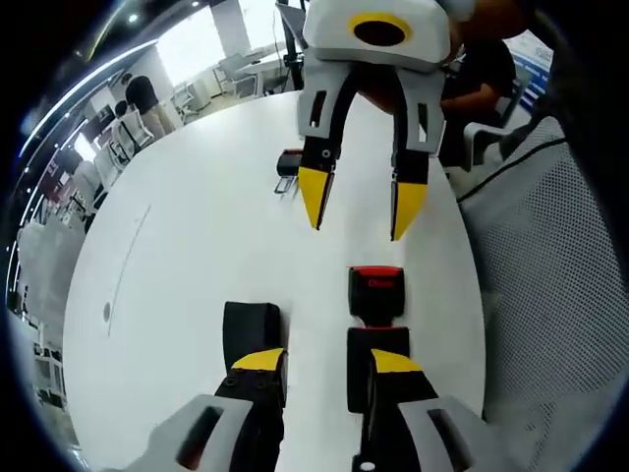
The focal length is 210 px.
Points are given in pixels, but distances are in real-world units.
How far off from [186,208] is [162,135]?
318.6 cm

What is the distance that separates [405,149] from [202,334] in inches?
10.19

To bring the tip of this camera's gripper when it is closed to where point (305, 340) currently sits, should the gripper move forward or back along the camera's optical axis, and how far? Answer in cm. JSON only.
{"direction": "forward", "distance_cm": 6.5}

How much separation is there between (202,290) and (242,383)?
184 millimetres

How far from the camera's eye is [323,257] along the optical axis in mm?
217

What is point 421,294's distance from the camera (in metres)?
0.185

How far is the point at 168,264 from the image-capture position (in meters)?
0.243

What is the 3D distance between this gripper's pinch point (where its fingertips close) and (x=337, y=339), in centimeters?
6.6

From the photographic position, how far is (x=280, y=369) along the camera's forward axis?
8.6cm

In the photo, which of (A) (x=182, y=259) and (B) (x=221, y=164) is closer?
(A) (x=182, y=259)

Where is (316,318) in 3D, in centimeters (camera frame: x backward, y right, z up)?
(-18.9, -0.7, -6.3)

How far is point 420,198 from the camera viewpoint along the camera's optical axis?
0.127 m

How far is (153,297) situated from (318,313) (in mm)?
244

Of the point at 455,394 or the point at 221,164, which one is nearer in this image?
the point at 455,394

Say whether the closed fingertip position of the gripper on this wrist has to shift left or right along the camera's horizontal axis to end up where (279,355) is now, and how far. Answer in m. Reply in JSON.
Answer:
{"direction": "left", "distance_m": 0.027}

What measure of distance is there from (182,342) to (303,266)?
0.580 ft

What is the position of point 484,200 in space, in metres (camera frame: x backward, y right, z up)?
(-0.196, 0.198, 0.063)

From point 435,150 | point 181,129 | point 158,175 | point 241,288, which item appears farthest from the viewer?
point 181,129

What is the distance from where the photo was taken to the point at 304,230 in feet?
0.771

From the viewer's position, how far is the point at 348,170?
0.273 meters

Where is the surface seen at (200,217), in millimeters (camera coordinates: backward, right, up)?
(-272, -186, 50)

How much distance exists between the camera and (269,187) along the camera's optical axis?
0.909 feet

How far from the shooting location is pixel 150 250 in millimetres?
263

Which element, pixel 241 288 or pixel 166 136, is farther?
pixel 166 136

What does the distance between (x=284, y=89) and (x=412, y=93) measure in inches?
86.68

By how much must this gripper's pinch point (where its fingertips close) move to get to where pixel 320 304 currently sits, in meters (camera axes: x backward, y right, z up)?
(-0.079, -0.007, 0.007)

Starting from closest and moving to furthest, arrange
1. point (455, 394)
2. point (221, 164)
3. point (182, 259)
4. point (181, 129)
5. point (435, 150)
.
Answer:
point (435, 150), point (455, 394), point (182, 259), point (221, 164), point (181, 129)
